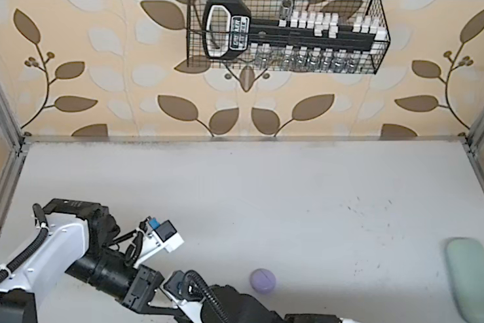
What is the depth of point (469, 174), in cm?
116.1
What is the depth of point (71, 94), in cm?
116.4
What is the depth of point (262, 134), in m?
1.255
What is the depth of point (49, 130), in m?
1.250
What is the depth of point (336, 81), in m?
1.130
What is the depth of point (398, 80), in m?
1.124
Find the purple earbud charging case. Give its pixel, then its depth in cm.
(262, 280), 96.7 cm
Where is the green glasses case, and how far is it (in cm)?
(477, 293), 93.9 cm
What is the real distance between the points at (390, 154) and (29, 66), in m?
0.891
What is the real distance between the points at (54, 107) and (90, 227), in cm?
63.6
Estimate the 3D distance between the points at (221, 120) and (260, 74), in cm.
16.3
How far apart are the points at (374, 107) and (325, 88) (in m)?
0.138
